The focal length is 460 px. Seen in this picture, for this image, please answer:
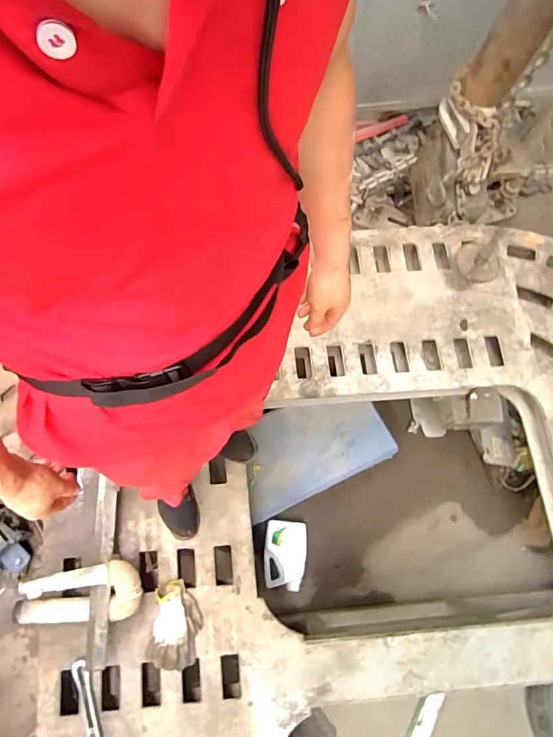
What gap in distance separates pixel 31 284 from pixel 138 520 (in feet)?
3.946

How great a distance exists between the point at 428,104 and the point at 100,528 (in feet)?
7.327

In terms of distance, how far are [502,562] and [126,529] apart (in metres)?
1.494

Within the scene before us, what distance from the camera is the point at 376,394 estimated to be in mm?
1524

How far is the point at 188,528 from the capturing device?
4.232 feet

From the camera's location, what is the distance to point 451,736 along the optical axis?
68.72 inches

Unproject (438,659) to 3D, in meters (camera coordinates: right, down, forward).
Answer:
(0.442, 0.815, 1.317)

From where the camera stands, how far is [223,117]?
0.699ft

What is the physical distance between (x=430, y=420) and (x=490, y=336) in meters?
0.517

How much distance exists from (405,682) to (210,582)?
600mm

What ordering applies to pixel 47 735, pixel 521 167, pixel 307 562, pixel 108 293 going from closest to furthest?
pixel 108 293, pixel 47 735, pixel 307 562, pixel 521 167

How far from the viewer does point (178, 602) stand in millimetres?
1236

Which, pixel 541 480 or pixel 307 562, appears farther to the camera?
pixel 307 562

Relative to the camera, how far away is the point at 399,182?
95.19 inches

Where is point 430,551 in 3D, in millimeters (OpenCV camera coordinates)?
(602, 741, 1901)

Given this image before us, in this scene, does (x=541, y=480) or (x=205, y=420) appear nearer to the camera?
(x=205, y=420)

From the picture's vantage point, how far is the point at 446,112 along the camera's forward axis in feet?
5.738

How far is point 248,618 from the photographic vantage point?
1277 millimetres

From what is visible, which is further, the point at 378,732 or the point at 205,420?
the point at 378,732

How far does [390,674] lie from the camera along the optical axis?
4.229 feet

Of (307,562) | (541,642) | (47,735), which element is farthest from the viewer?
(307,562)

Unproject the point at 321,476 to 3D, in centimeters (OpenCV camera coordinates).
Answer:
(16.5, 43.5, 184.0)

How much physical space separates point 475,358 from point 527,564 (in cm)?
92.6
